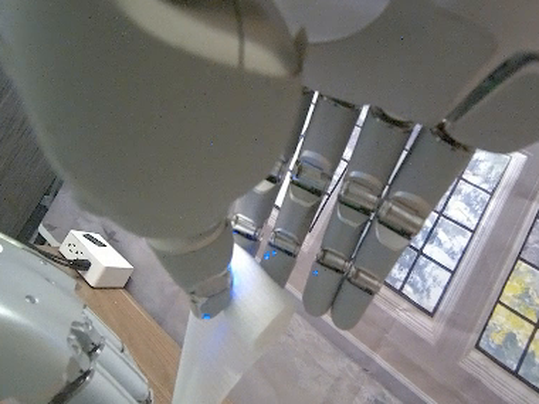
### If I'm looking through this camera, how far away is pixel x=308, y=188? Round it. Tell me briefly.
Depth: 12 cm.

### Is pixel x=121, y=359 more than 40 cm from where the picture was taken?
No

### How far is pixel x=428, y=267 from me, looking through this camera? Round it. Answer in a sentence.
I'd estimate 46 cm.

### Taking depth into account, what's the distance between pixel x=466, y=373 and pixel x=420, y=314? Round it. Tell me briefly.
Close to 9 cm.

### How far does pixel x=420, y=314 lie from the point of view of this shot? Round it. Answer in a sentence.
I'd say 46 cm.

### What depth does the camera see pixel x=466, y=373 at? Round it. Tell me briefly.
Depth: 42 cm.

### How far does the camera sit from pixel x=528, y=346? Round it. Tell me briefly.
39 cm.

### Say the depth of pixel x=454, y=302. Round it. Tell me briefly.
44 cm, roughly.

